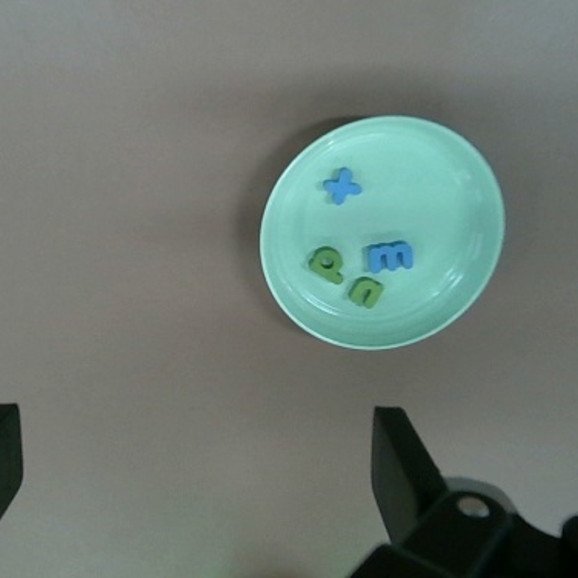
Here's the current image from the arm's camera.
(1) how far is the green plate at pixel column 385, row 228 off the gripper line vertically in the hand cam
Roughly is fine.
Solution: up by 2 cm
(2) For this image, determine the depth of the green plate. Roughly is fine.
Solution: approx. 50 cm
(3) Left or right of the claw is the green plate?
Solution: right
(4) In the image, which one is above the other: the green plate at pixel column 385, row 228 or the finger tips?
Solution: the green plate at pixel column 385, row 228
